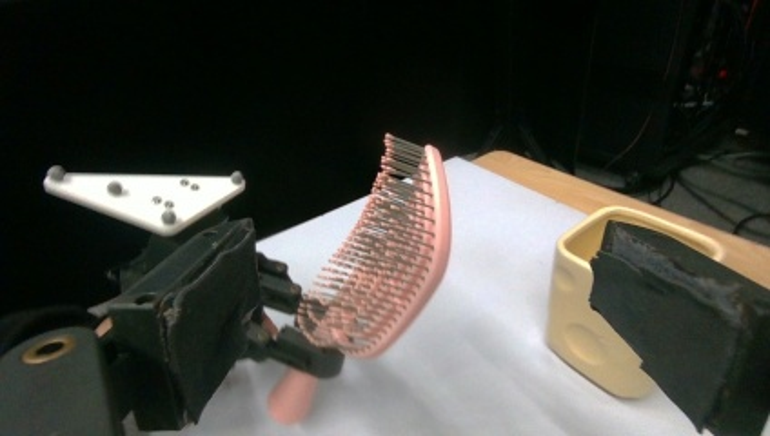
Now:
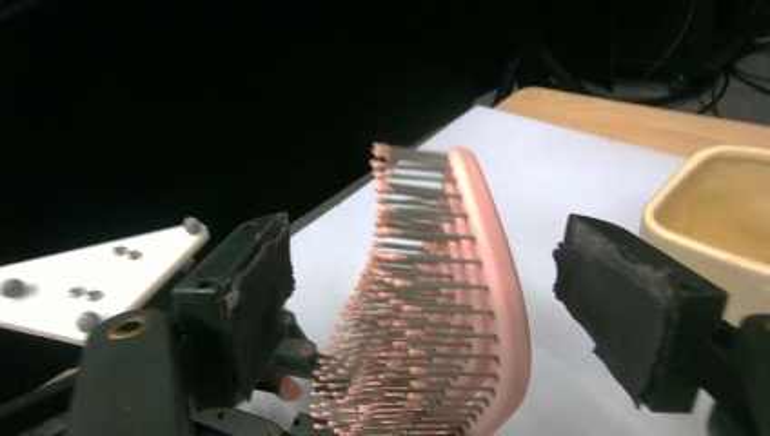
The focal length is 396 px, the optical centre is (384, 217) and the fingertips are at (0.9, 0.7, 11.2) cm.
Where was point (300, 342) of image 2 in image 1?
[290, 283]
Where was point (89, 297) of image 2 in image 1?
[166, 205]
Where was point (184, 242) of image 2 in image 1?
[227, 188]
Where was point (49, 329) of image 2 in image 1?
[142, 217]
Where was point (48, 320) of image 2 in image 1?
[139, 213]
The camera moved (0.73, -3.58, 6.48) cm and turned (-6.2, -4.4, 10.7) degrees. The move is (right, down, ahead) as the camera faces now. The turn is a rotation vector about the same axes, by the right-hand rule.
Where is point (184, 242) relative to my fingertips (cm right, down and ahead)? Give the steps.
Match in image 1: (227, 188)
Lens distortion: small
With the camera's turn undone = (227, 188) rotated by (6.2, 4.4, -10.7) degrees = (253, 173)
Parallax in x = 253 − 184 = 69 px
Pixels from centre = 253 − 384 = -131 px
Depth = (focal length × move right − pixels from centre × move ahead) ÷ parallax = (396 × 0.73 − (-131) × 6.48) ÷ 69 = (289.08 − (-848.88)) ÷ 69 = 1137.96 ÷ 69 = 16.5 cm
Right of the camera = (x − centre x) × depth ÷ focal length = (184 − 384) × 16.5 ÷ 396 = -8.3 cm
Down from the camera = (y − centre y) × depth ÷ focal length = (242 − 217) × 16.5 ÷ 396 = 1.0 cm
Offset = (right, down, depth) − fingertips = (-8.3, 1.0, 16.5) − (0.9, 0.7, 11.2) = (-9.2, 0.3, 5.3) cm
Is that point where the fingertips would close? no
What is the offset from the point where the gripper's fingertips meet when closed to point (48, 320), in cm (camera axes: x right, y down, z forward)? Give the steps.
Match in image 1: (139, 213)
Lens distortion: small
With the camera's turn undone = (139, 213) rotated by (6.2, 4.4, -10.7) degrees = (178, 212)
Parallax in x = 178 − 48 = 130 px
Pixels from centre = 178 − 384 = -206 px
Depth = (focal length × move right − pixels from centre × move ahead) ÷ parallax = (396 × 0.73 − (-206) × 6.48) ÷ 130 = (289.08 − (-1334.88)) ÷ 130 = 1623.96 ÷ 130 = 12.5 cm
Right of the camera = (x − centre x) × depth ÷ focal length = (48 − 384) × 12.5 ÷ 396 = -10.6 cm
Down from the camera = (y − centre y) × depth ÷ focal length = (320 − 217) × 12.5 ÷ 396 = 3.3 cm
Offset = (right, down, depth) − fingertips = (-10.6, 3.3, 12.5) − (0.9, 0.7, 11.2) = (-11.5, 2.6, 1.3) cm
Is that point where the fingertips would close? no
